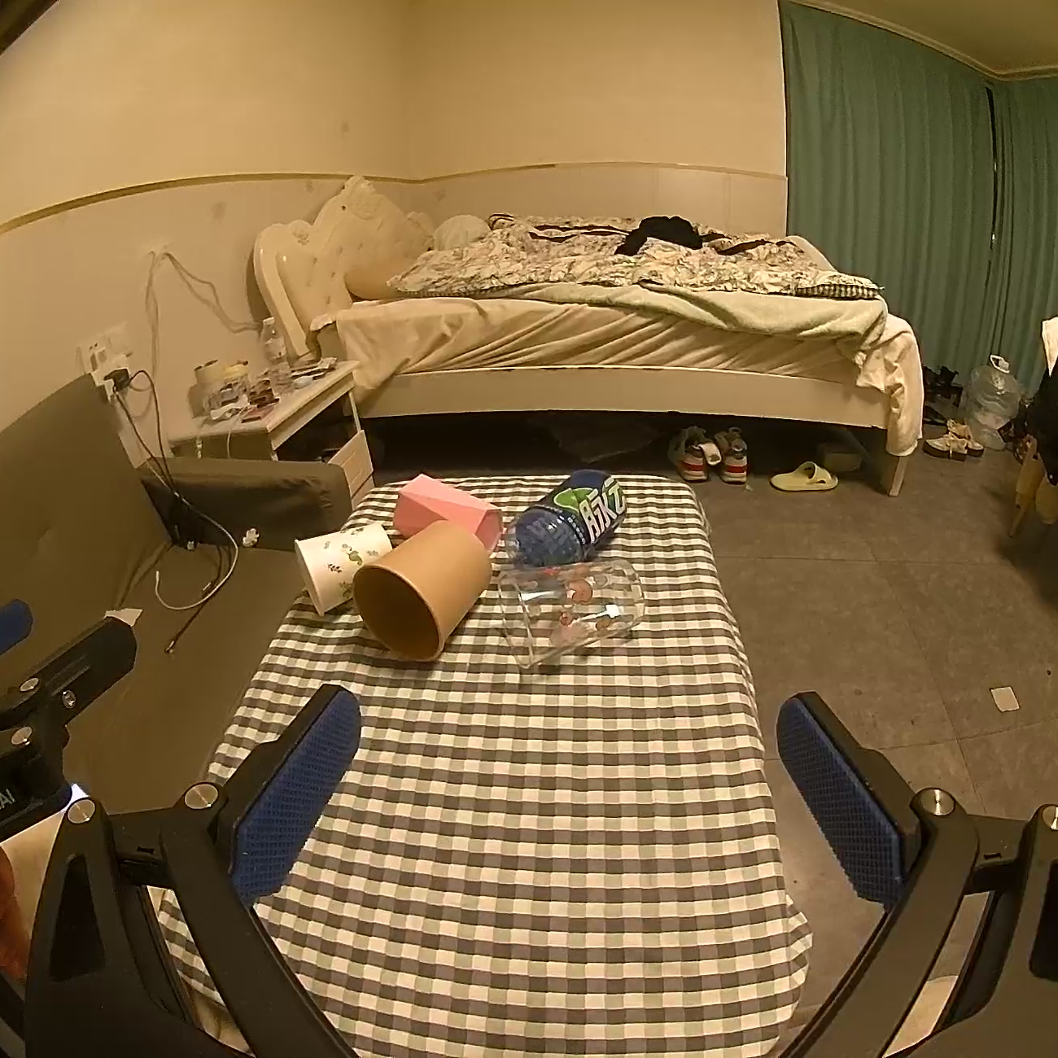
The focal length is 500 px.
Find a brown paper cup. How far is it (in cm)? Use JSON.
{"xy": [401, 611], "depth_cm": 38.5}
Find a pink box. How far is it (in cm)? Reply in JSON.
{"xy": [424, 501], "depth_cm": 46.1}
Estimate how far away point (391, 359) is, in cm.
140.5
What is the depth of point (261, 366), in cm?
134.8
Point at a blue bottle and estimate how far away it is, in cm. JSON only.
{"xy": [564, 526], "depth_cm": 41.9}
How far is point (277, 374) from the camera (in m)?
1.082
